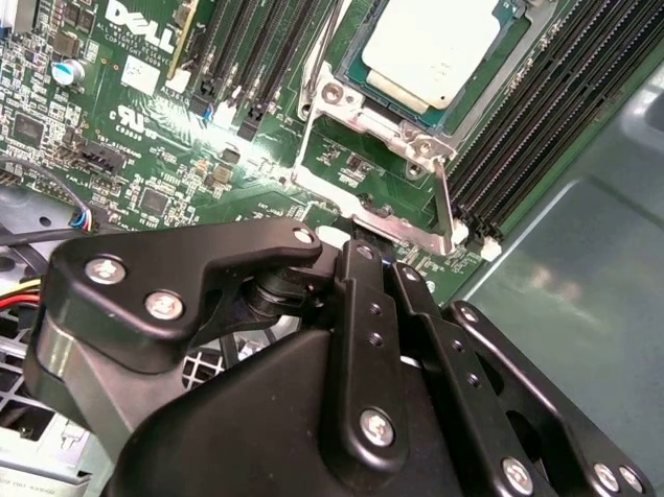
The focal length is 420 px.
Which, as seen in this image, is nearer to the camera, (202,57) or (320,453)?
(320,453)

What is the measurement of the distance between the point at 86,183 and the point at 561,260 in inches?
8.53

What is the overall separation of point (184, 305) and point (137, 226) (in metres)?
0.148

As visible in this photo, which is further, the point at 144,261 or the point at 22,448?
the point at 22,448

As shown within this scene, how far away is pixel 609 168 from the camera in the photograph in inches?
6.88

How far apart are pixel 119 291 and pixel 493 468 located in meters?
0.068

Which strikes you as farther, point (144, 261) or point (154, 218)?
point (154, 218)

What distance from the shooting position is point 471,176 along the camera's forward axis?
19.3 centimetres

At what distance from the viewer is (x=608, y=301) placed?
151mm

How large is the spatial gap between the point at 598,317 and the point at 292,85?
149 millimetres

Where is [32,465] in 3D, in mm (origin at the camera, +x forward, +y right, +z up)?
(172, -125, -91)

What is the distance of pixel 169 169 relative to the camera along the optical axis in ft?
0.619

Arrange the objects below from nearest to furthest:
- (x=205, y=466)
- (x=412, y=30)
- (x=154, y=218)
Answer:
1. (x=205, y=466)
2. (x=412, y=30)
3. (x=154, y=218)

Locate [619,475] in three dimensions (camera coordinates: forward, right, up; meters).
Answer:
(0.085, 0.059, -0.047)

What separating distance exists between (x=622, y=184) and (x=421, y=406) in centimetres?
14.1

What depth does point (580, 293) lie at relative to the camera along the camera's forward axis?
16.3 cm

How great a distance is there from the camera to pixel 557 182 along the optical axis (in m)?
0.195

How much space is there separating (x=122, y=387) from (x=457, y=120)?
0.163 metres

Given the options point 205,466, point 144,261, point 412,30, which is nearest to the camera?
point 205,466

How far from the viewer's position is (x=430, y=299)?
0.402ft

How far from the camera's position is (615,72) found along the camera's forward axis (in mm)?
170

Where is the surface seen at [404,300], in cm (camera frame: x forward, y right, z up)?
(11.6, 2.0, -1.4)

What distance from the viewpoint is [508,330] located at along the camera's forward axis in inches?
7.45
